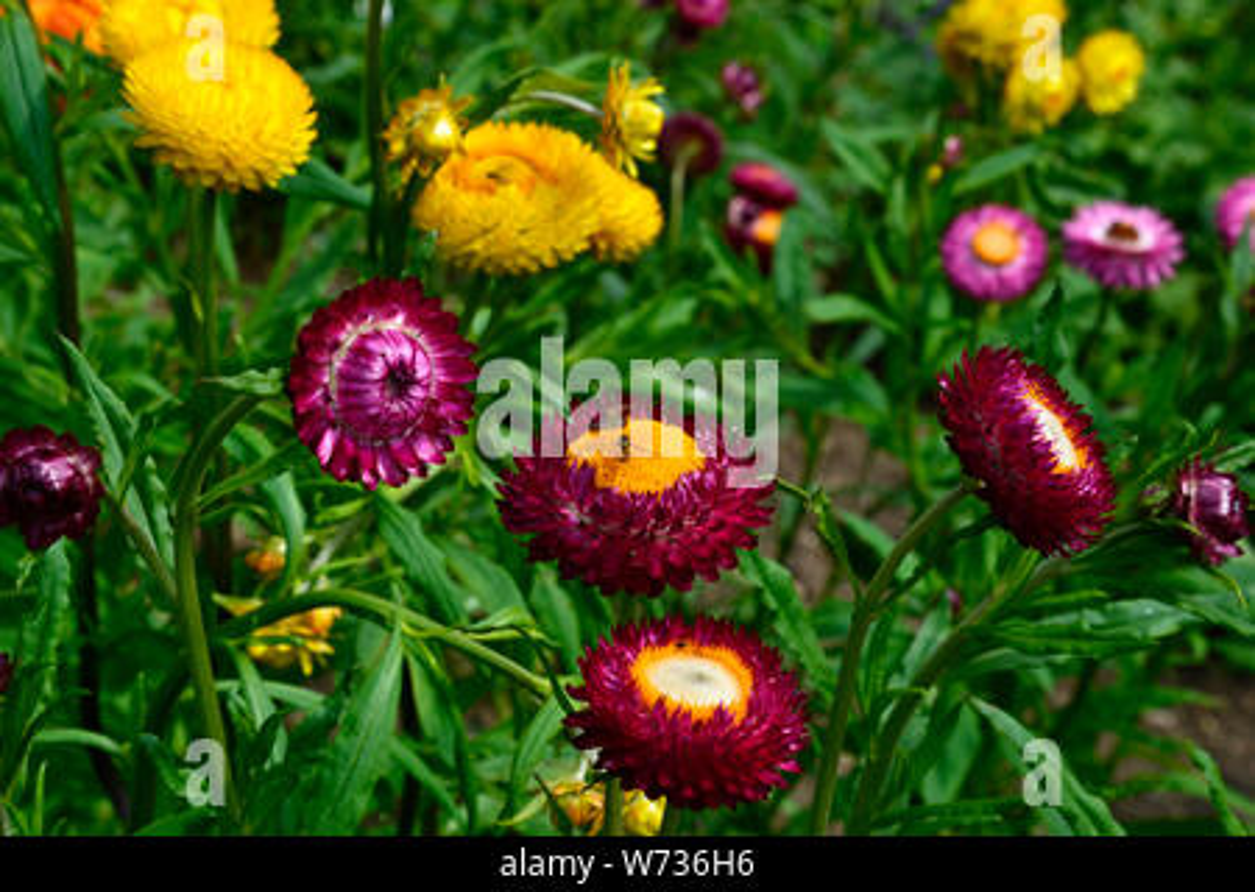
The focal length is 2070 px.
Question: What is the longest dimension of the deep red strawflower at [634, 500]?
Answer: It measures roughly 5cm.

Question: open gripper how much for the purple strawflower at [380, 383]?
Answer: 4cm wide.

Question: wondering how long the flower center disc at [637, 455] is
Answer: around 3cm

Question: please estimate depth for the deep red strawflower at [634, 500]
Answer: It's 39cm away.

